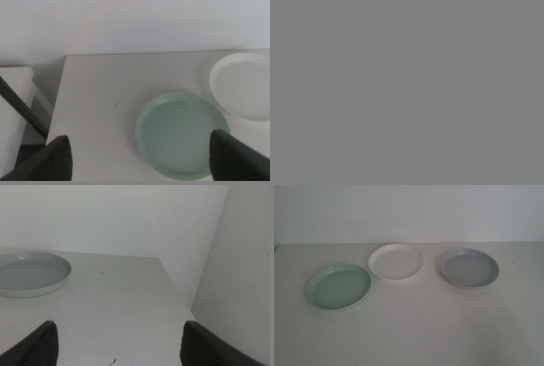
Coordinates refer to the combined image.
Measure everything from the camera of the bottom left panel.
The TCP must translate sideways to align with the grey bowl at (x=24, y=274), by 194 millimetres to the left.
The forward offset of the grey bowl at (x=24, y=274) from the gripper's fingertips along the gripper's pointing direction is 365 millimetres.
